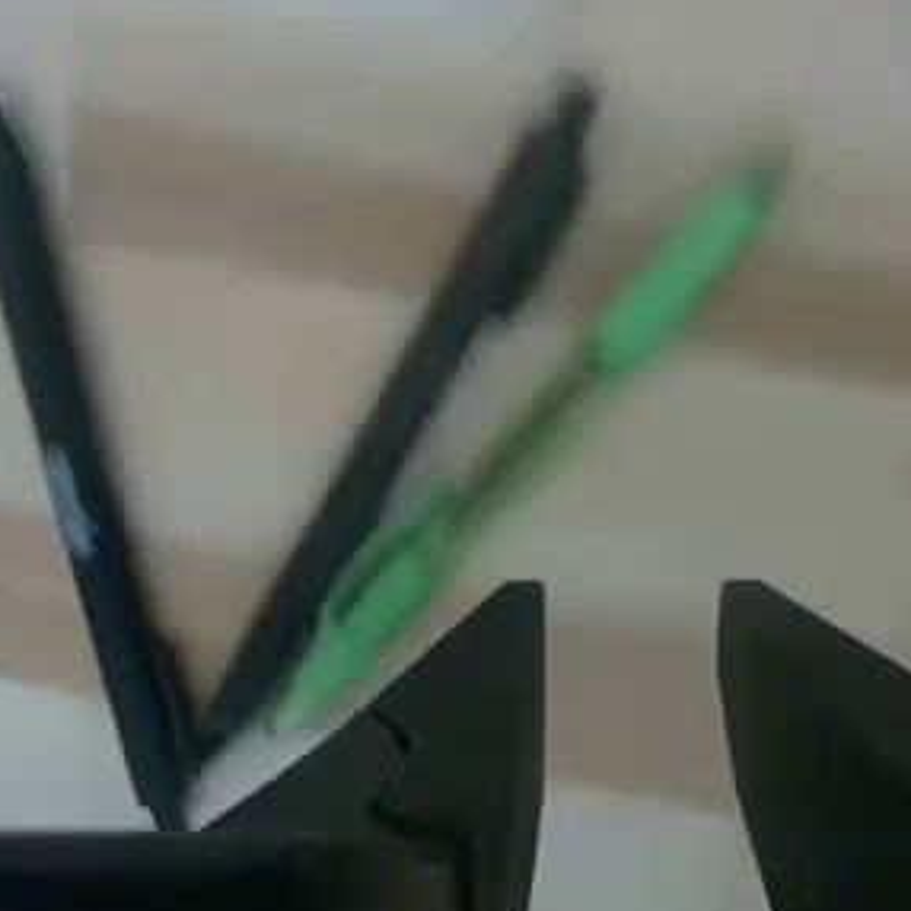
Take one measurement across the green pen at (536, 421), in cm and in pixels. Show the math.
True span ≈ 14.2 cm
Edge pixels: (264, 720), (773, 162)
Apparent span = √((773 − 264)² + (720 − 162)²) = 755 px
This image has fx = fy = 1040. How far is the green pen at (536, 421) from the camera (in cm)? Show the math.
Depth = focal length × true span / apparent span = 1040 × 14.2 / 755 = 19.6 cm
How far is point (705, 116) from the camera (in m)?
0.173
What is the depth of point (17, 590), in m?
0.203
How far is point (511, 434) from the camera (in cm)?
18.9
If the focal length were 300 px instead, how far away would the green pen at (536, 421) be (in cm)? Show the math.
Depth = focal length × true span / apparent span = 300 × 14.2 / 755 = 5.6 cm
